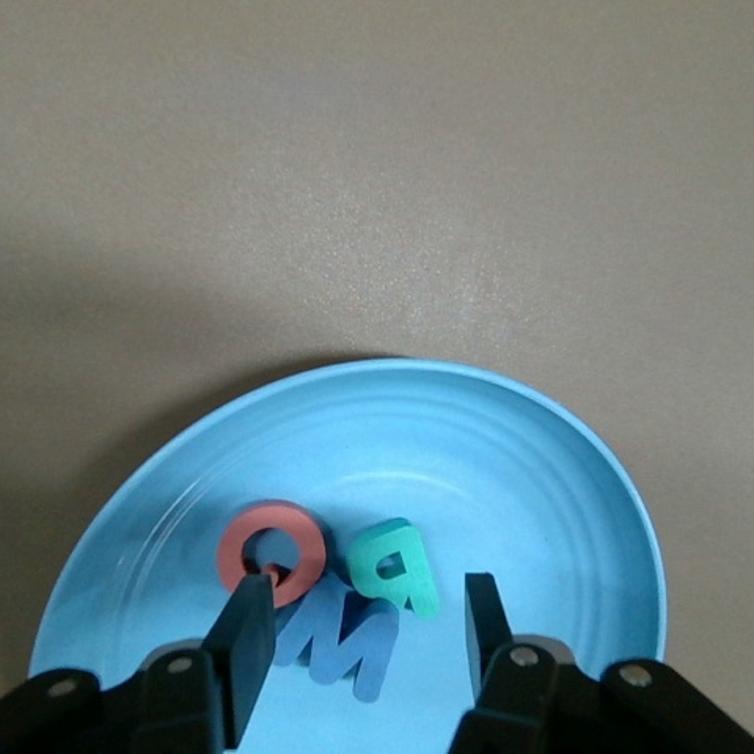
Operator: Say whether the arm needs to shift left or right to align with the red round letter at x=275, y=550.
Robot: Left.
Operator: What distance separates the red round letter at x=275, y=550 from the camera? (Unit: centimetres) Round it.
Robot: Approximately 19 centimetres.
